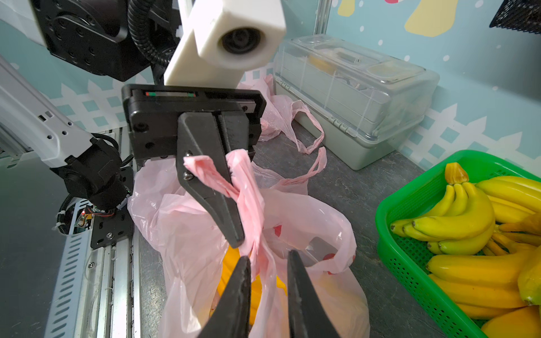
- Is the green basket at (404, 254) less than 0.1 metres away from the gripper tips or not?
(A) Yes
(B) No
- (B) No
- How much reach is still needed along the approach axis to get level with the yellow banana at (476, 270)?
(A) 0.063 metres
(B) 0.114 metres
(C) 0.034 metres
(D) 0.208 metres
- (B) 0.114 metres
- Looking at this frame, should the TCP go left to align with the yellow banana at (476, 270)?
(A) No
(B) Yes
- (A) No
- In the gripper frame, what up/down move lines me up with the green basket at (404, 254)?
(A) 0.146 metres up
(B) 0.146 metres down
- (B) 0.146 metres down
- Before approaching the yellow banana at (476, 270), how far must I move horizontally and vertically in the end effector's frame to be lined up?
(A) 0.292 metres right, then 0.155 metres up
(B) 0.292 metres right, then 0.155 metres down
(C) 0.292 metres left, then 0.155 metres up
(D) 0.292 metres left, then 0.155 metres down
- (B) 0.292 metres right, then 0.155 metres down
